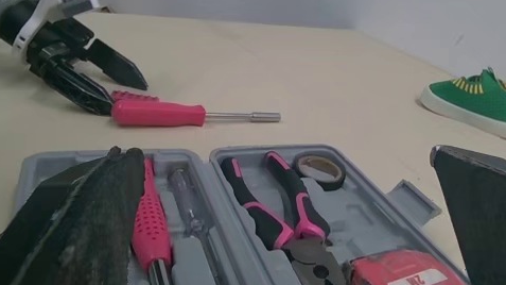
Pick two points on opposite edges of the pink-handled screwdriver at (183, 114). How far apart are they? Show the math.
True span ≈ 17.5 cm
Edge pixels: (111, 111), (280, 119)
Span in pixels = sqrt((280 - 111)^2 + (119 - 111)^2) = 169 px
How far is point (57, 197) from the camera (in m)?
0.067
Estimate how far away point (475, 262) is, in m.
0.081
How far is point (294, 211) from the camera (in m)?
0.285
